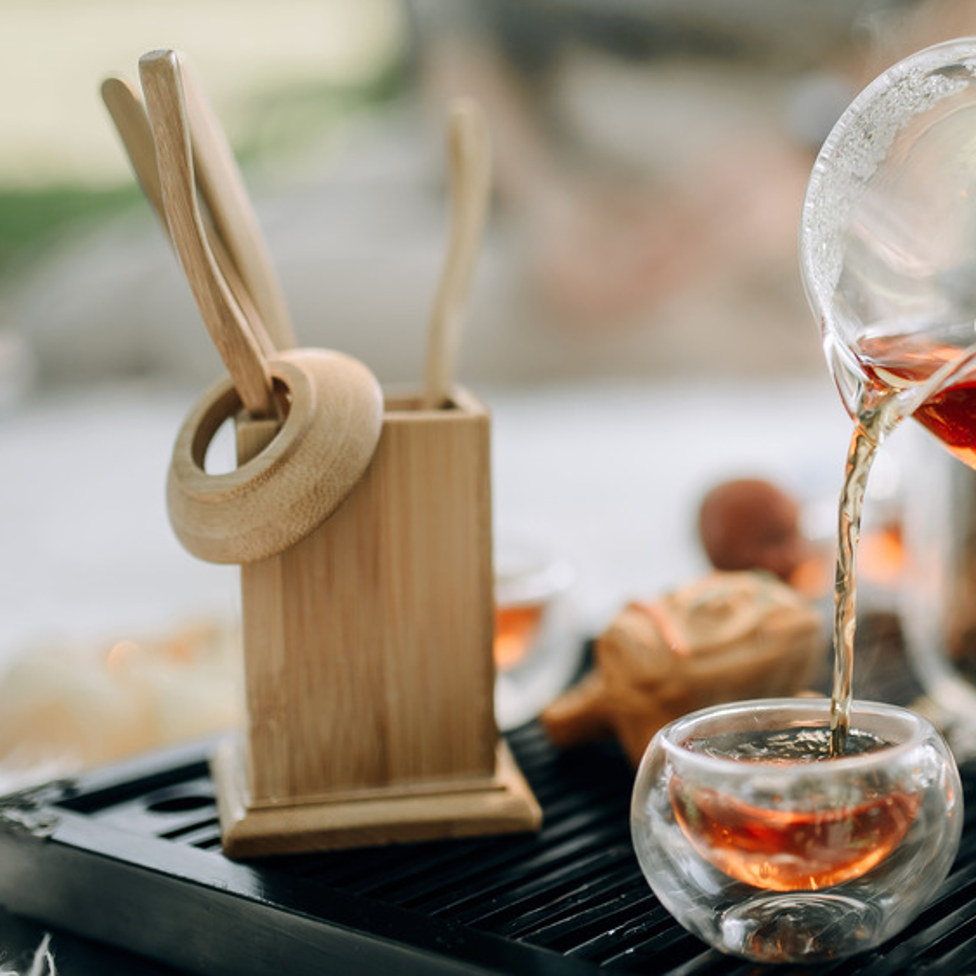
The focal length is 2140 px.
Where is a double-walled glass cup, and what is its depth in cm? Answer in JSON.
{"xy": [796, 824], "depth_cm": 39.5}
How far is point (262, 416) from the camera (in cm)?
46.2
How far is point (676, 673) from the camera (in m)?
0.519
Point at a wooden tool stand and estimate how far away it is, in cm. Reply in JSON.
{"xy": [377, 659], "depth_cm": 47.7}
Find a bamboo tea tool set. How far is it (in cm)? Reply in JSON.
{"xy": [330, 522], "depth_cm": 46.8}
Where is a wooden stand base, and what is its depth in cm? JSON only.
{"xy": [368, 812], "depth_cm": 47.3}
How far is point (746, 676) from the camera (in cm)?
52.7
